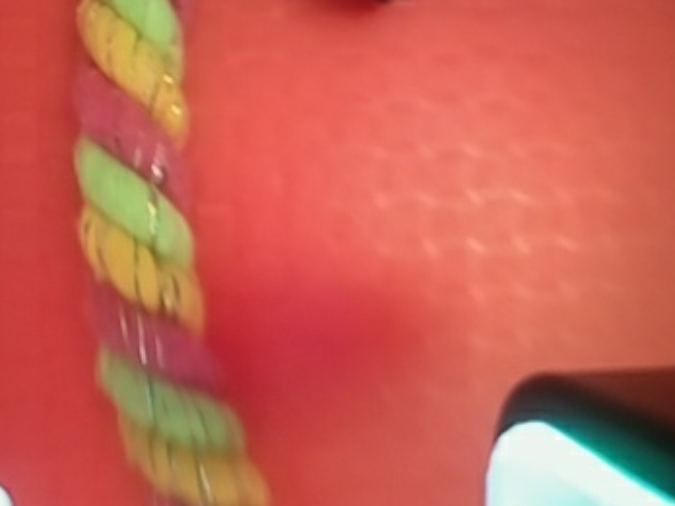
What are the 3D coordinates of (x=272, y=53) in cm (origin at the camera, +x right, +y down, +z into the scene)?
(-1.1, -3.4, 10.8)

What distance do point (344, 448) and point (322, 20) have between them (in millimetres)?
75

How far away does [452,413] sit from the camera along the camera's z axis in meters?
0.118

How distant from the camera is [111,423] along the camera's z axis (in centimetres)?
10.7

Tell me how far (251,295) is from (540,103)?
0.202 feet

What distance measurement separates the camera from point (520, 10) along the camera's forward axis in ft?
0.377

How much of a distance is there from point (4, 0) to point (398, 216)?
77 millimetres

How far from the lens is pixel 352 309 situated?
113mm

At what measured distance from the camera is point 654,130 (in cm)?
12.1

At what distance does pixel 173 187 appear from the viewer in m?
0.097

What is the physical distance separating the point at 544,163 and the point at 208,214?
0.060 metres

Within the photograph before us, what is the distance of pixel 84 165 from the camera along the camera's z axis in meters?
0.094

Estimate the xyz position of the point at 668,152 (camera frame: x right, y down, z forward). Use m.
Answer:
(0.061, -0.018, 0.122)

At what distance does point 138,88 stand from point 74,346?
0.045 meters

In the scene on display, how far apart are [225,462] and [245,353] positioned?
0.065 feet

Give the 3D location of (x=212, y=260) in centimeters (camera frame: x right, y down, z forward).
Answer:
(-2.1, 0.1, 10.8)

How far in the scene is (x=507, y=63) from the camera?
0.115 m

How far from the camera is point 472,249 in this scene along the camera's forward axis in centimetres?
11.6
